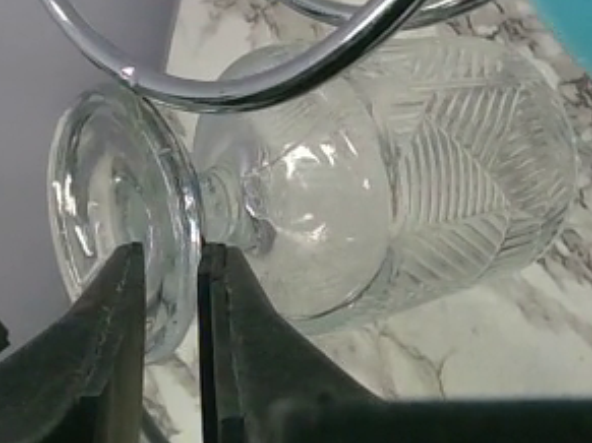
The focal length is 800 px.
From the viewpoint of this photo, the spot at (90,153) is 16.6 centimetres away.
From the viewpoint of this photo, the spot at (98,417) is 7.7 centimetres away.
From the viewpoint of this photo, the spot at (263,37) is 49.3 centimetres away.
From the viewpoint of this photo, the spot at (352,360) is 45.6 centimetres away.
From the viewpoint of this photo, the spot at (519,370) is 37.3 centimetres away.
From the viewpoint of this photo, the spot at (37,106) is 59.1 centimetres away.
